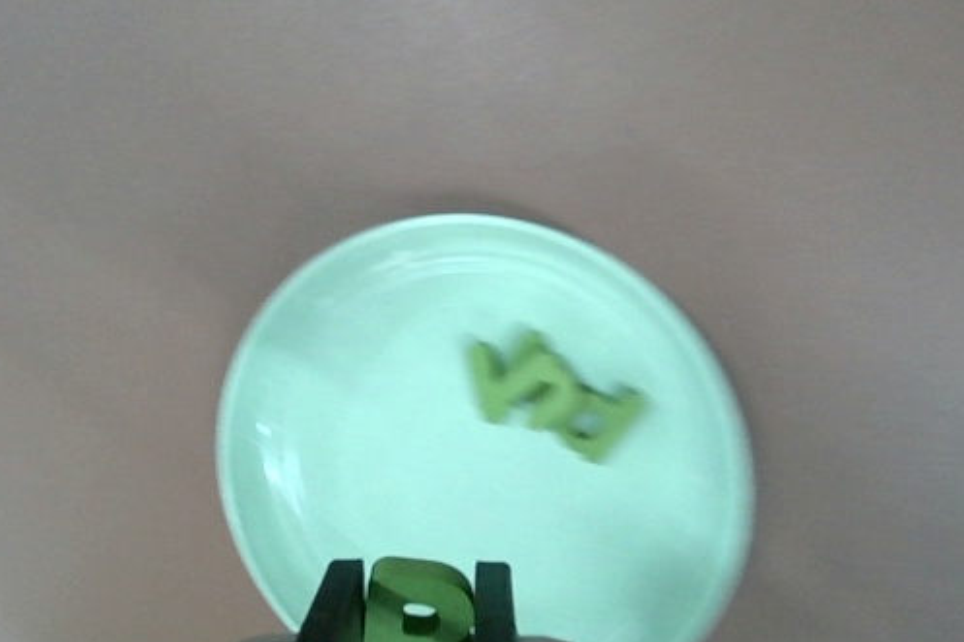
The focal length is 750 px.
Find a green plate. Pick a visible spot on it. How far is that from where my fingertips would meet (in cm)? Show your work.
Where the fingertips would meet: at (416, 632), depth ≈ 16.4 cm
Green plate: at (361, 450), depth ≈ 31.1 cm
Forward = object depth - fingertip depth = 31.1 - 16.4 = 14.7 cm
Right of the fingertips ≈ -3.2 cm
Down from the fingertips ≈ -2.0 cm
Straight-line distance = sqrt(forward^2 + right^2 + down^2) = sqrt(14.7^2 + (-3.2)^2 + (-2.0)^2) = 15.2 cm
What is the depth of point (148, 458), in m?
0.34
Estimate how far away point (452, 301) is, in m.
0.29
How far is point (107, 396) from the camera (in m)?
0.34
